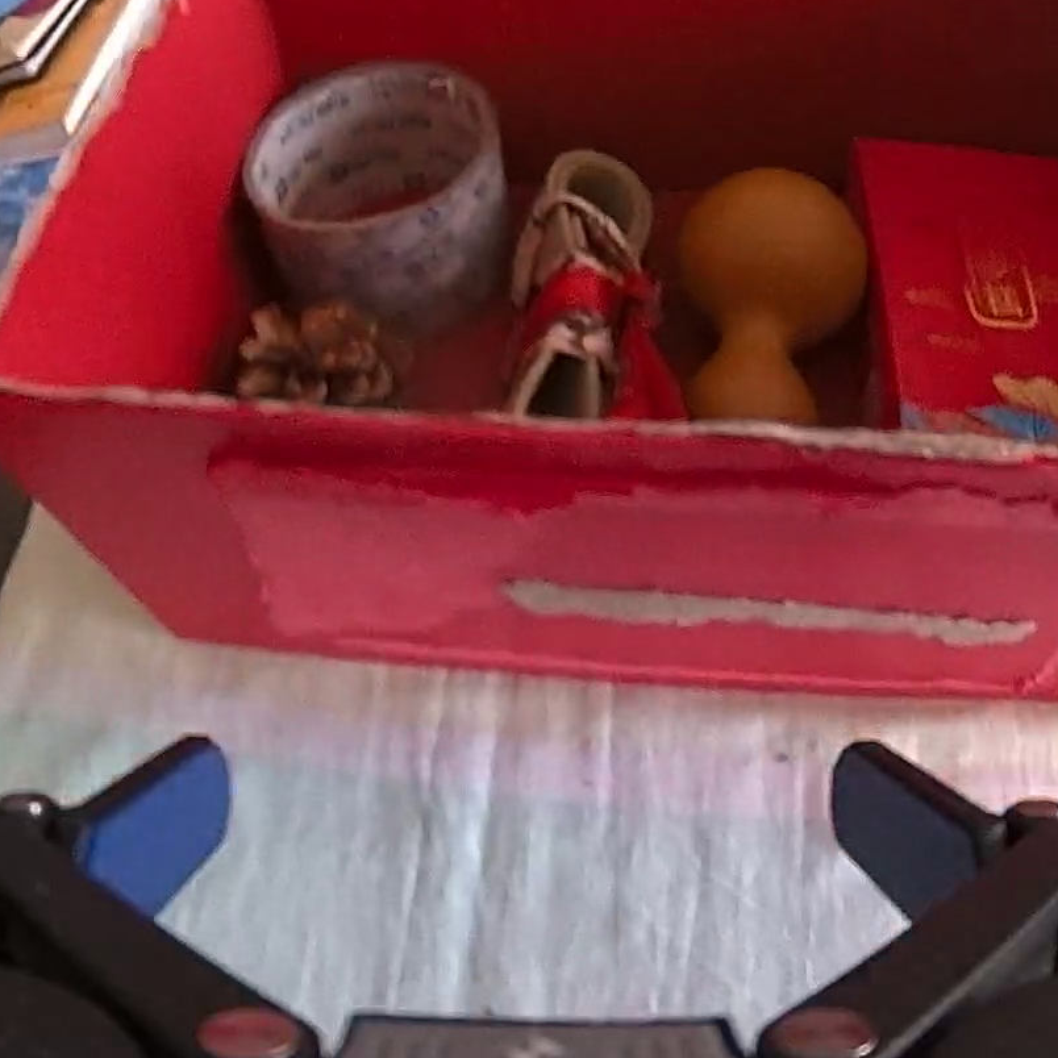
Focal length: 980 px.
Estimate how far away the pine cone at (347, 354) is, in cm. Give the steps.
Real size ~ 4.9 cm
Opposite edges: (241, 345), (405, 359)
Apparent size = sqrt((405 - 241)**2 + (359 - 345)**2) = 165 px
Depth = focal length * real size / apparent size = 980 * 4.9 / 165 = 29.1 cm
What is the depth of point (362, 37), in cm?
29.6
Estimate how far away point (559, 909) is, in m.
0.239
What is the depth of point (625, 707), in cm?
26.3
